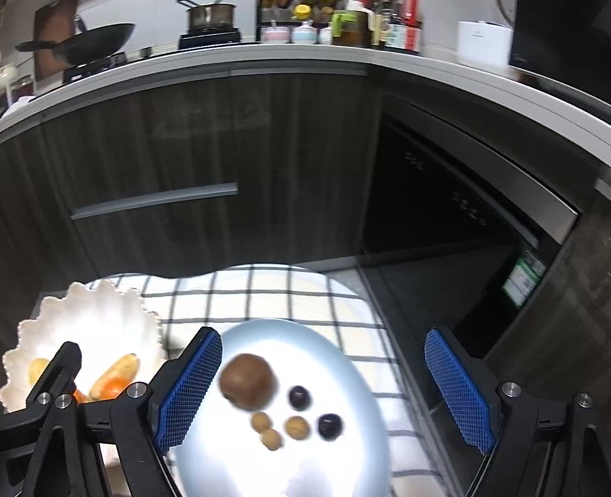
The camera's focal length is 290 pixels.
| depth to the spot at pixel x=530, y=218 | 32 centimeters. |
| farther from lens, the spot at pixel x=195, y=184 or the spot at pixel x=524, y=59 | The spot at pixel x=195, y=184. |
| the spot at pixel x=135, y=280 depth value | 46 centimeters. |
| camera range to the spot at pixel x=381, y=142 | 75 centimeters. |
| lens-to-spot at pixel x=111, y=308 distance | 36 centimeters. |
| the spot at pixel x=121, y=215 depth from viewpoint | 79 centimeters. |
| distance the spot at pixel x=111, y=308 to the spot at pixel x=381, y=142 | 74 centimeters. |
